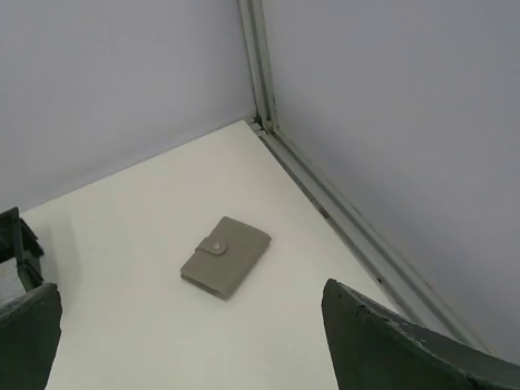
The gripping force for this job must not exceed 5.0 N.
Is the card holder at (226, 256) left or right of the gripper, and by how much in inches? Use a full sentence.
The TCP must translate sideways to align with the card holder at (226, 256), by 1.3 inches right.

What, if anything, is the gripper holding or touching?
The gripper does not appear to be holding or touching anything.

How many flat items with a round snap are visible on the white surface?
One

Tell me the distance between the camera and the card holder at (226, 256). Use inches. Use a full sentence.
Relative to the camera, the card holder at (226, 256) sits at a depth of 22.3 inches.

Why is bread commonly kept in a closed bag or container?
A closed bag or container helps to prevent the bread from drying out.

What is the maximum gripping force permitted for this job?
The maximum permitted gripping force is 5.0 N.

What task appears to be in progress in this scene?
Possibly picking up a wallet-like item

